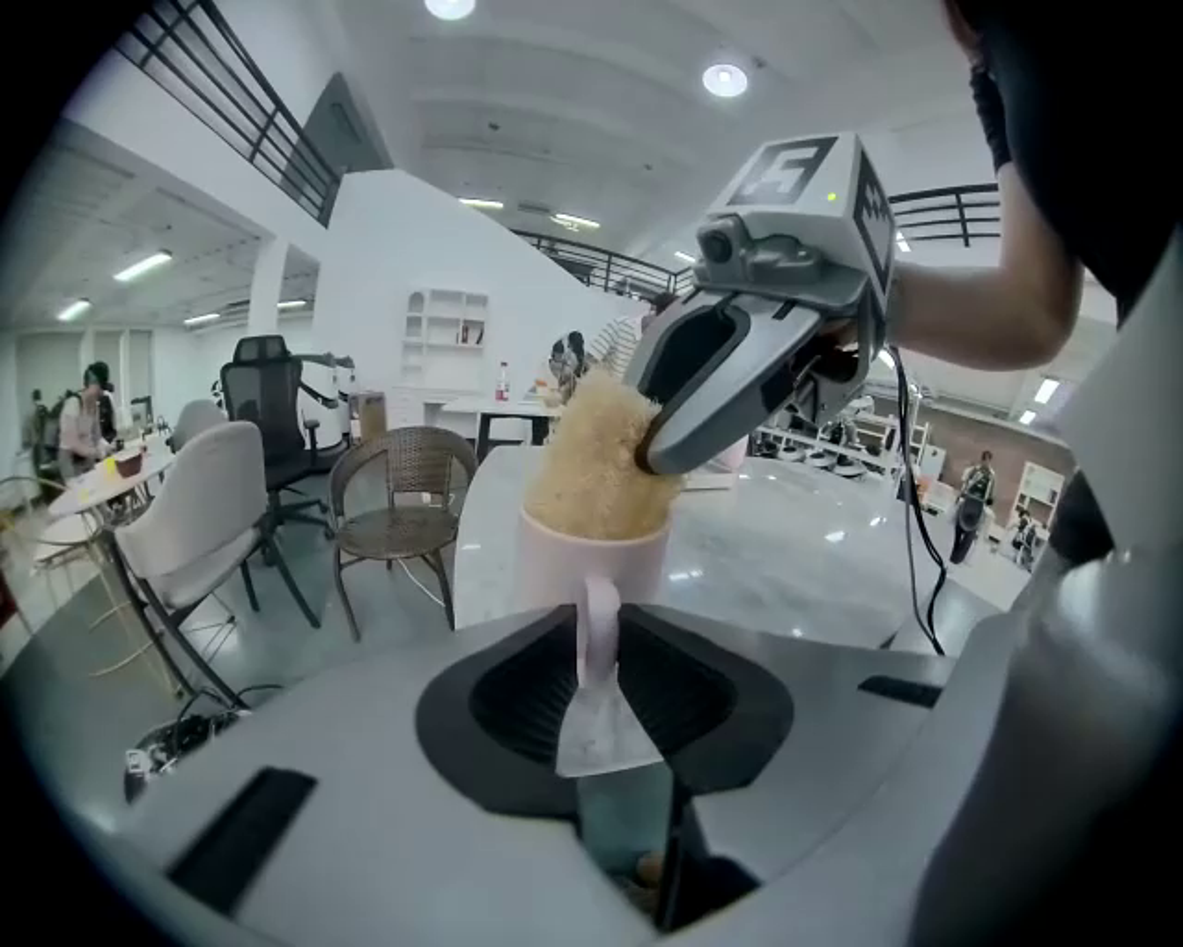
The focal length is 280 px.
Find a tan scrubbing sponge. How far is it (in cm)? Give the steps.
Location: (588, 491)
Edges: (552, 438), (676, 497)
Span in the image = sqrt((676 - 552)^2 + (497 - 438)^2) = 137 px
Actual span: about 6.6 cm
Distance from the camera = focal length * actual span / span in the image = 280 * 6.6 / 137 = 13.5 cm
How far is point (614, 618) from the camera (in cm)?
9.9
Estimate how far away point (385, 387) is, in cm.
267.5
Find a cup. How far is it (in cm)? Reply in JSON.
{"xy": [561, 570], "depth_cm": 13.1}
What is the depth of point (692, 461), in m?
0.117
